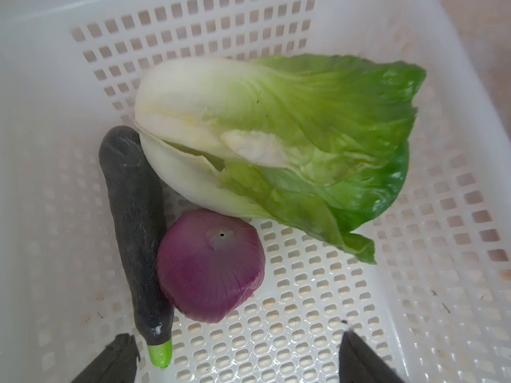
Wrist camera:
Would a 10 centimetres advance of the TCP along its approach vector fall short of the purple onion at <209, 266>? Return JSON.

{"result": false}

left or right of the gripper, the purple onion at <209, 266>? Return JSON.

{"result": "left"}

